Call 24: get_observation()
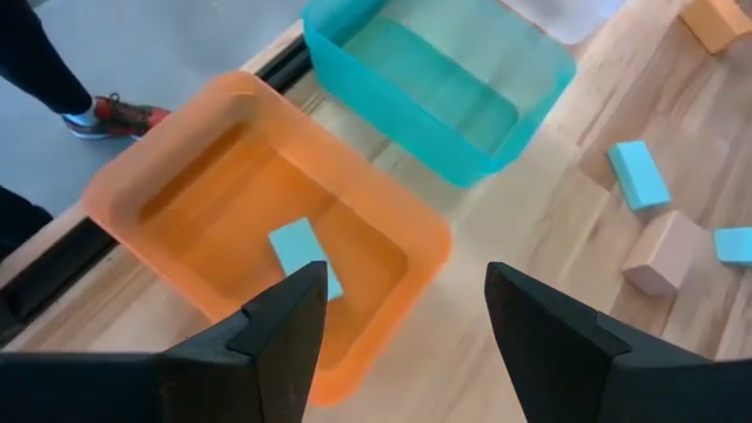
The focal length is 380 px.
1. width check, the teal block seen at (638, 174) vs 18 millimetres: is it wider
yes
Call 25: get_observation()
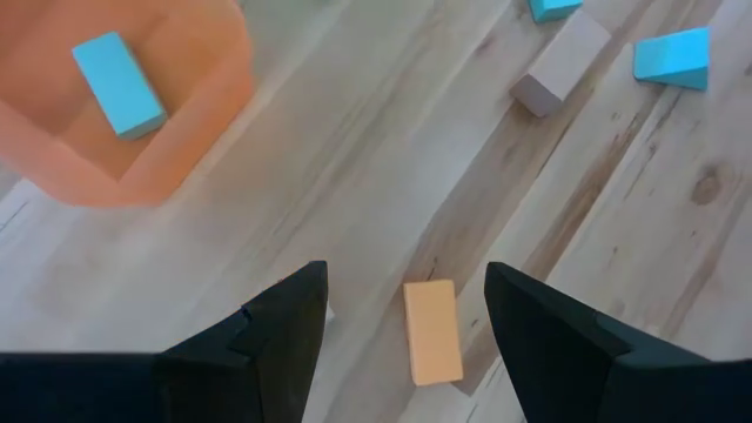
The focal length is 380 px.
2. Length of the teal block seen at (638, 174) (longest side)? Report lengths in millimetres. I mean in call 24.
It comes to about 62 millimetres.
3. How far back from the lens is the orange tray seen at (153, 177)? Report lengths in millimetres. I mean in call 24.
The orange tray seen at (153, 177) sits about 251 millimetres away.
